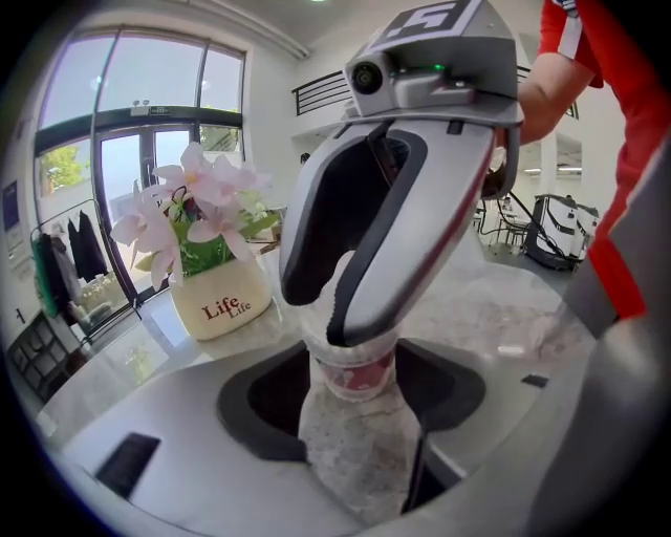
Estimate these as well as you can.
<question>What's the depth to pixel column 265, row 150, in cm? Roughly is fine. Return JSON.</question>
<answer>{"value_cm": 230}</answer>
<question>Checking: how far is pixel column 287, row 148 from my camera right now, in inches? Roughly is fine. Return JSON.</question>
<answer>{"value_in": 107}</answer>
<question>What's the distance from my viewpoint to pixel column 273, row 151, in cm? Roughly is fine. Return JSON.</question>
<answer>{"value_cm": 244}</answer>
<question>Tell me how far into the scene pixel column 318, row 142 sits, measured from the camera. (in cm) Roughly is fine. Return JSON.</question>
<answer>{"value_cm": 346}</answer>
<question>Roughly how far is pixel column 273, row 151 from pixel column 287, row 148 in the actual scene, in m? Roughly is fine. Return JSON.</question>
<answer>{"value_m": 0.42}</answer>
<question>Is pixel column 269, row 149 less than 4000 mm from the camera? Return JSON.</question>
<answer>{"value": true}</answer>
